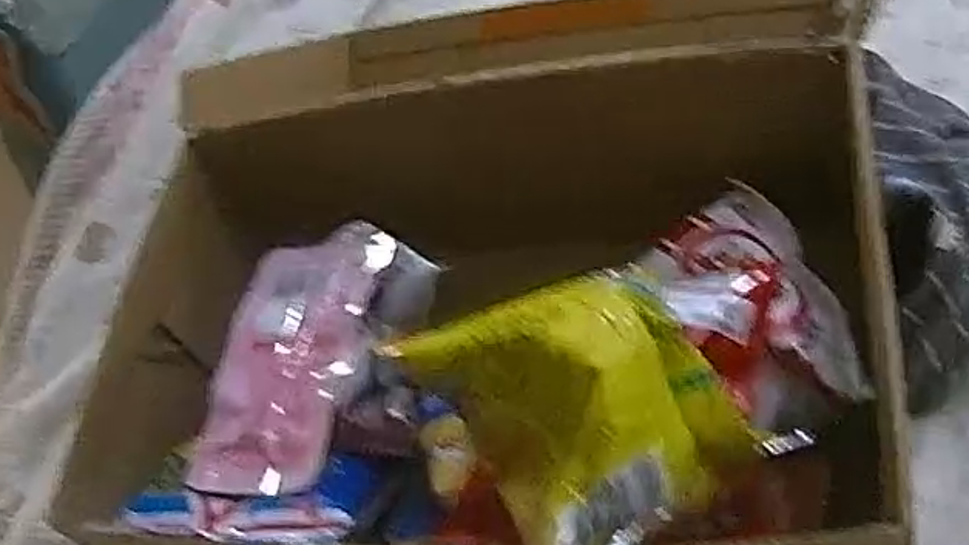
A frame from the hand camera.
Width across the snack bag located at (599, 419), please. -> around 0.067 m
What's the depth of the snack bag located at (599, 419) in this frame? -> around 0.233 m
